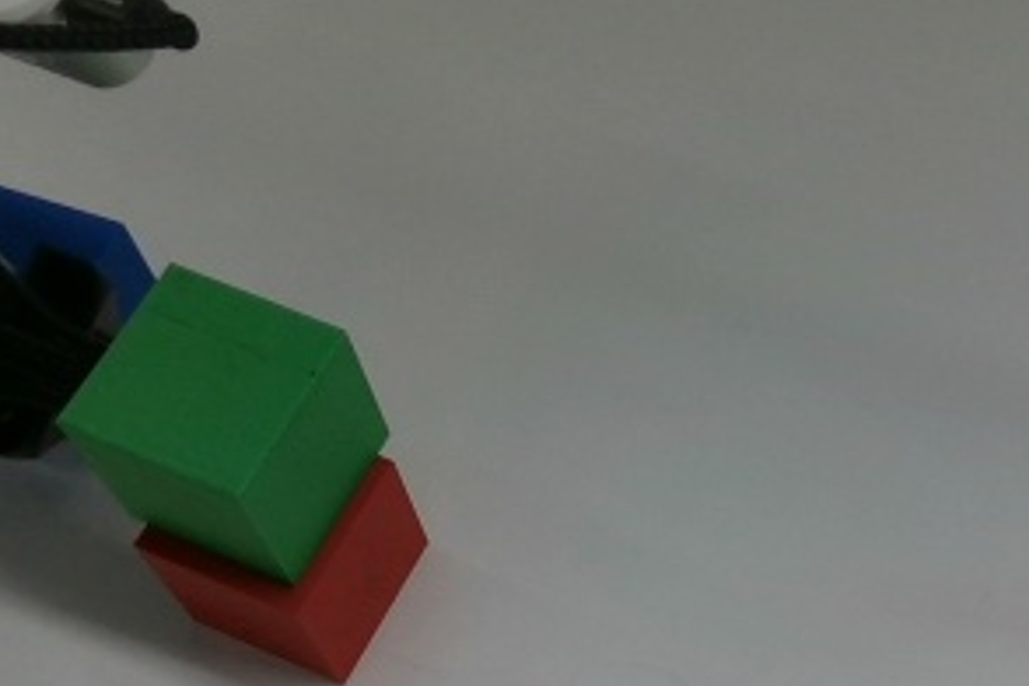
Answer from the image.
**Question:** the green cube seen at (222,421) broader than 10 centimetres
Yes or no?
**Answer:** No.

